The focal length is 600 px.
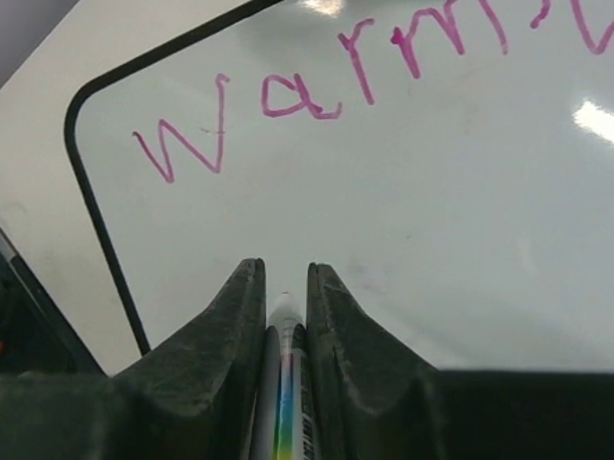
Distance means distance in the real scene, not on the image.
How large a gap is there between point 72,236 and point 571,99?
0.396m

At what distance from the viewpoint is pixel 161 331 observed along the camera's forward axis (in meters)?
0.273

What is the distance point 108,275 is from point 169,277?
20.6 cm

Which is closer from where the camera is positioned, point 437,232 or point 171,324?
point 437,232

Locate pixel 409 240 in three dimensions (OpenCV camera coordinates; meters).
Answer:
(0.040, 0.004, 0.236)

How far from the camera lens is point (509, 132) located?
219 mm

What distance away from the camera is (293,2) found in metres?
0.234

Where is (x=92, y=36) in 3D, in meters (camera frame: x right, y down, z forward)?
(-0.214, -0.192, 0.585)

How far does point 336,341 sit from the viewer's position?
0.304ft

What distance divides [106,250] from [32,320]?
221 millimetres

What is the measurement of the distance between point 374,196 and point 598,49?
0.310 feet

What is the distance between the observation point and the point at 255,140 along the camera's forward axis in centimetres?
24.7

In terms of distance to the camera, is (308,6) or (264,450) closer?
(264,450)

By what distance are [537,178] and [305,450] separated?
0.171 metres

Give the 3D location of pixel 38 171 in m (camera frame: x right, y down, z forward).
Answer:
(-0.242, -0.053, 0.534)

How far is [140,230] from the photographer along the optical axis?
0.269 metres

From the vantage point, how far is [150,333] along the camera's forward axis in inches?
10.82

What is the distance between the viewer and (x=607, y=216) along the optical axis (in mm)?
215

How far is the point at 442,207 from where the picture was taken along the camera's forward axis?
0.230 metres

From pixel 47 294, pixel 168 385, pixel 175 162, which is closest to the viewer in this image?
pixel 168 385

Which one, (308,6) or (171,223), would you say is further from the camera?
(171,223)

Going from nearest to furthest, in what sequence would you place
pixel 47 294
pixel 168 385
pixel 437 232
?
pixel 168 385 → pixel 437 232 → pixel 47 294

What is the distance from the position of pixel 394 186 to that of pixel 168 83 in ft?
0.348
